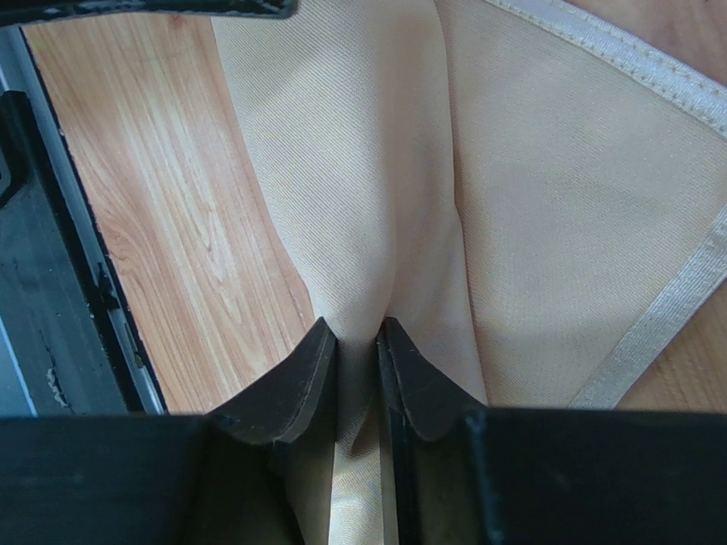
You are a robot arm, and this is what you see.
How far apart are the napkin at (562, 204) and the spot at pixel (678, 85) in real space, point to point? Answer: About 37 mm.
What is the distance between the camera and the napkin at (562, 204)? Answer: Close to 132 mm.
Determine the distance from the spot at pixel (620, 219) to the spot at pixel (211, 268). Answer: Somewhere around 163 mm.
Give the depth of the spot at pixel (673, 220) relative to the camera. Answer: The spot at pixel (673, 220) sits about 119 mm away.
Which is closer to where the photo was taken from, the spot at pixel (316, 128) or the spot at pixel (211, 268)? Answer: Pretty sure it's the spot at pixel (316, 128).
